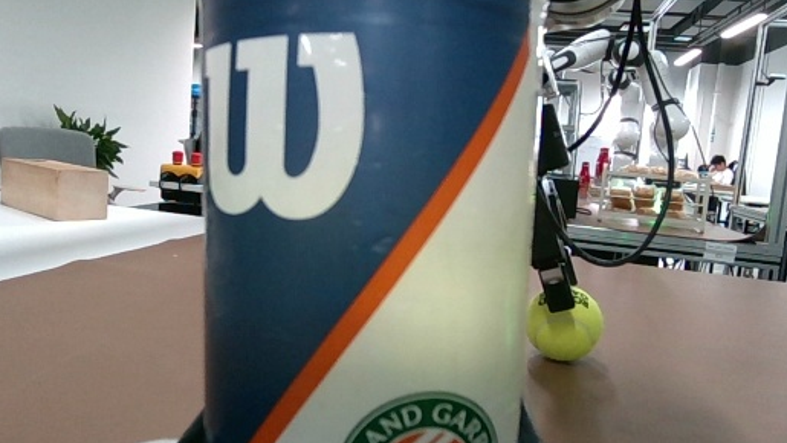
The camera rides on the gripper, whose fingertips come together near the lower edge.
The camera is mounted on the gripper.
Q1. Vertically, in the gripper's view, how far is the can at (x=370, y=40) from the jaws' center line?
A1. up: 9.4 centimeters

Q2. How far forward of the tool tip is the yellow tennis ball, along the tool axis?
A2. 33.2 centimeters

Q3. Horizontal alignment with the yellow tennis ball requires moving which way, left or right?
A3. right

